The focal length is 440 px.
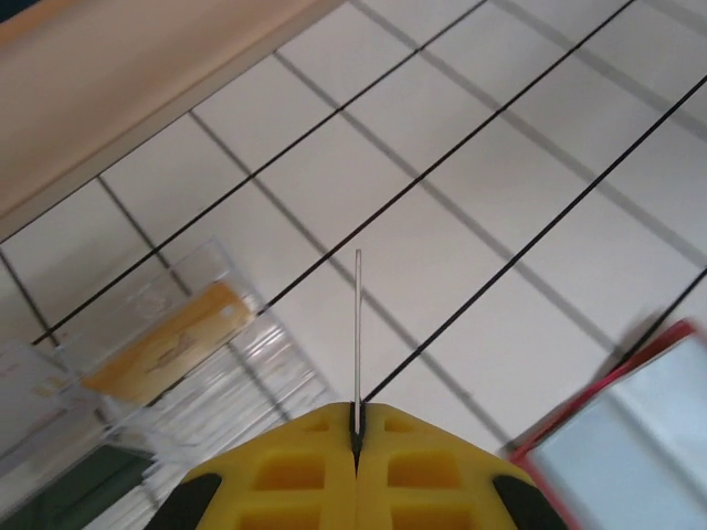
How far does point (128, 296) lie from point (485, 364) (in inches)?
10.81

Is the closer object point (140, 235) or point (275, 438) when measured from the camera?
point (275, 438)

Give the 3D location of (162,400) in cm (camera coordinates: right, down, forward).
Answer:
(-13.4, 9.4, 30.8)

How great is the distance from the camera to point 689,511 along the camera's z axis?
0.845 ft

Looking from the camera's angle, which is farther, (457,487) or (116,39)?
(116,39)

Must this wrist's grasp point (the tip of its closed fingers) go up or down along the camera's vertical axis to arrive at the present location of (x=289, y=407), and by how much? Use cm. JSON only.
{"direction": "down", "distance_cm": 6.3}

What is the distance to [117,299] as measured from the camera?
0.340 meters

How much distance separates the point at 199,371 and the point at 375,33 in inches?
13.63

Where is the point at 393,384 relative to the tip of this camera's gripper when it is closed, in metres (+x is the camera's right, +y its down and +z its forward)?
(0.028, 0.047, 0.210)

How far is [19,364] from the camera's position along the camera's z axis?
21.3cm

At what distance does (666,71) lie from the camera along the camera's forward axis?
0.382 m

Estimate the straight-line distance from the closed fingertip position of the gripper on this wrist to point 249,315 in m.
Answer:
0.189

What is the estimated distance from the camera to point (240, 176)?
14.69 inches

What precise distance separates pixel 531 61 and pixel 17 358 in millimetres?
443

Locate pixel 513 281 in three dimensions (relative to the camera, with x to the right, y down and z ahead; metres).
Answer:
(0.120, 0.010, 0.325)

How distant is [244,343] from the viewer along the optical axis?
1.054ft

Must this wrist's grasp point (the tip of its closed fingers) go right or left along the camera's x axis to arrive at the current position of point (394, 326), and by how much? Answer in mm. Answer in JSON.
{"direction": "right", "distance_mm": 30}

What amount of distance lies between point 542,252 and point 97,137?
397 millimetres

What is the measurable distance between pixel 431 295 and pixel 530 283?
74 mm

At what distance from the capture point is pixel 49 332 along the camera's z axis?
0.335m

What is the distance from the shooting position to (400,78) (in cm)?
39.9

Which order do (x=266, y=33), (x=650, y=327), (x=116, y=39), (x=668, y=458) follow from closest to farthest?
(x=668, y=458) < (x=650, y=327) < (x=116, y=39) < (x=266, y=33)

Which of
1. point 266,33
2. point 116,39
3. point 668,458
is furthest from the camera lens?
point 266,33

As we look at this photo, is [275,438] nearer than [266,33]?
Yes

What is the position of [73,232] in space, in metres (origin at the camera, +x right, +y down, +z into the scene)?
(-0.234, -0.030, 0.365)

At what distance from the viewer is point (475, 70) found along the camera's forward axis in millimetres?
397

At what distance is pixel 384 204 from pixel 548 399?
186 millimetres
